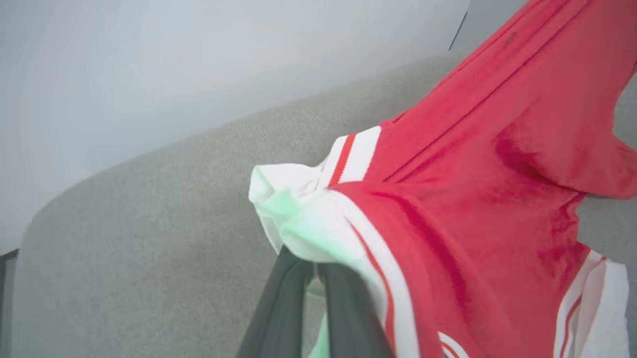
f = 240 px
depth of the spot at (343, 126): 31.6 centimetres
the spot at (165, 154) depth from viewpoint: 31.0 centimetres
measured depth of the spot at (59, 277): 25.3 centimetres
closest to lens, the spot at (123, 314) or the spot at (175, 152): the spot at (123, 314)
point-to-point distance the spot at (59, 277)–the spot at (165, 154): 17.6 centimetres
